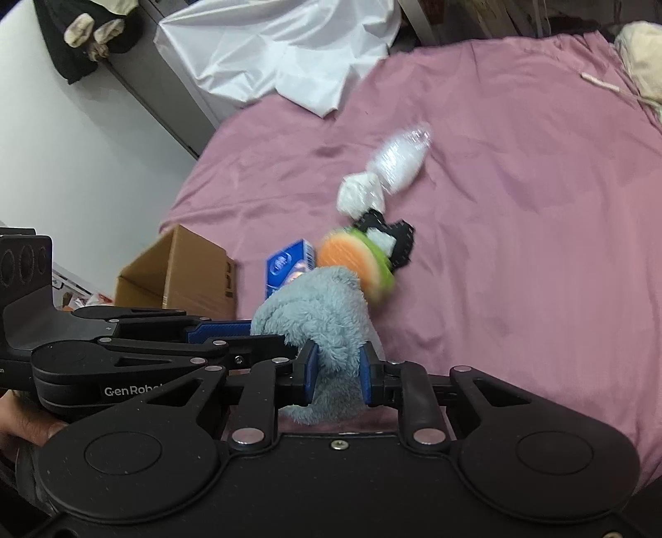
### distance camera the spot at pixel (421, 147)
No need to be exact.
29 cm

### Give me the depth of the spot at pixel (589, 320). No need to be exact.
17 cm

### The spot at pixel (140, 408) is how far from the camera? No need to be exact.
6 cm

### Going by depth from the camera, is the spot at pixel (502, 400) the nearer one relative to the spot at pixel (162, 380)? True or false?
True

